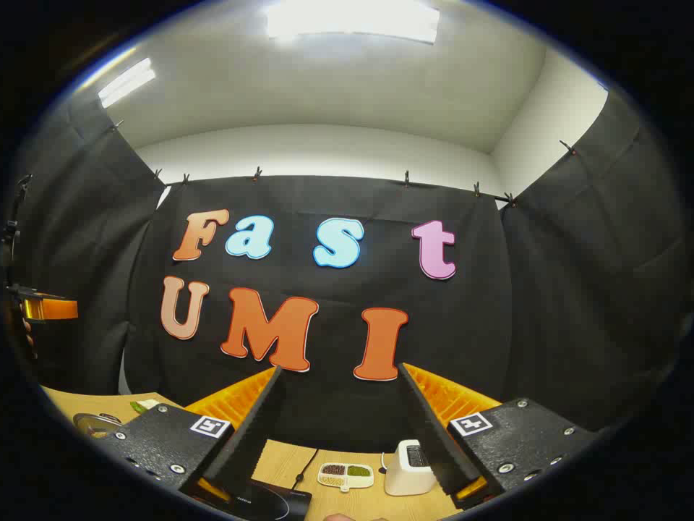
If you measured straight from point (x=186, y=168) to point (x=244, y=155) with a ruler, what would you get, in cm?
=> 81.7 cm
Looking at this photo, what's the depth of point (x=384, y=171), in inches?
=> 86.8 in
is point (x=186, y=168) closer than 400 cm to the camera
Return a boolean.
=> true
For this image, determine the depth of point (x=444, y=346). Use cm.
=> 72.9 cm
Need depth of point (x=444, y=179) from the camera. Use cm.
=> 217.6 cm
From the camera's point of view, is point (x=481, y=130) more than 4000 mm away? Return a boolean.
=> false
